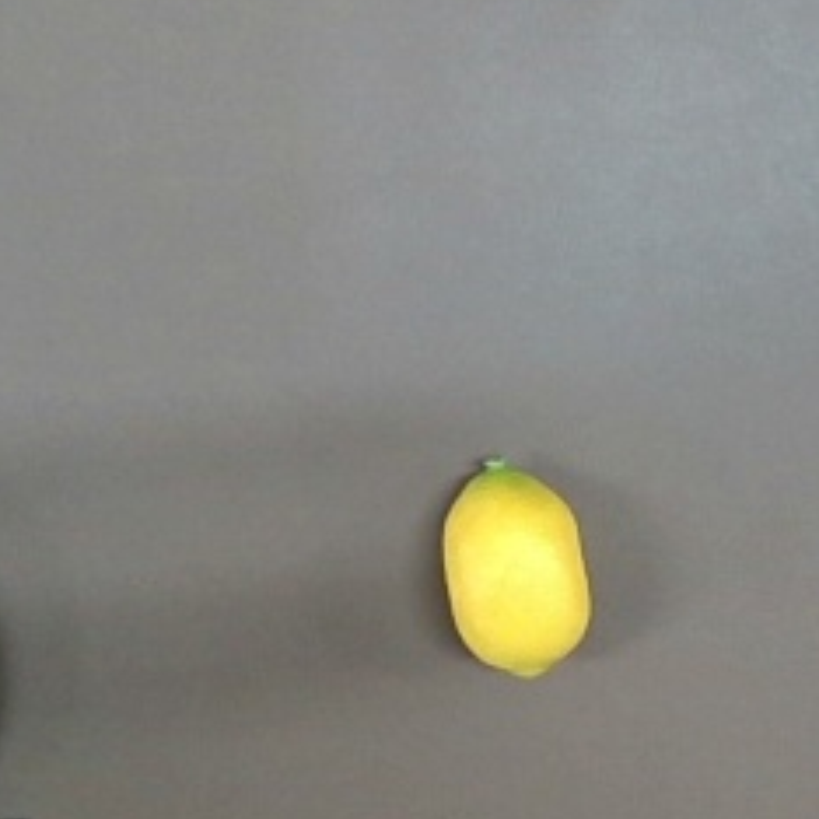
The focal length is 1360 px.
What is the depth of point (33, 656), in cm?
62.1
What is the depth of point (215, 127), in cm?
60.4
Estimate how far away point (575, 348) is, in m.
0.608
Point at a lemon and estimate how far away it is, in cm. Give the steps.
Location: (516, 582)
Edge pixels: (495, 459), (534, 676)
Apparent size = √((534 − 495)² + (676 − 459)²) = 220 px
Actual size ≈ 9.3 cm
Distance from the camera = focal length × actual size / apparent size = 1360 × 9.3 / 220 = 57.5 cm
